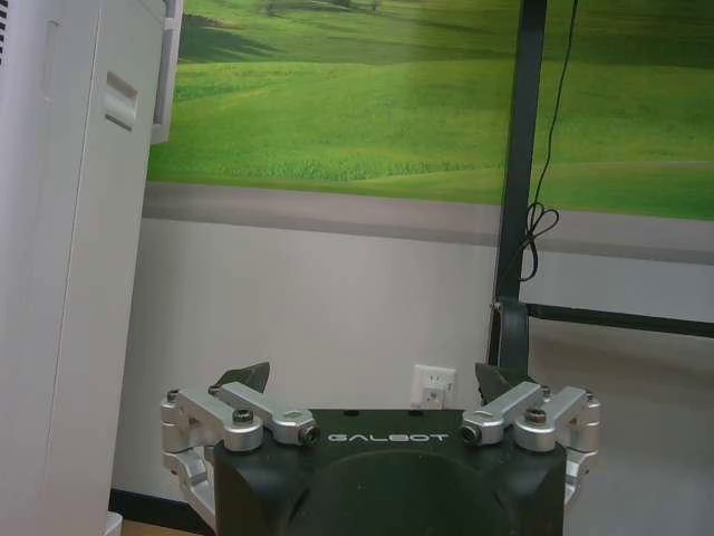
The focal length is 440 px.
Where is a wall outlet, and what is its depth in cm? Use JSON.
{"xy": [432, 382], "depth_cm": 88.0}
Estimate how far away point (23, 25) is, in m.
0.526
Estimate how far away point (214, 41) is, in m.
0.985
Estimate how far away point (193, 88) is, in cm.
98.9
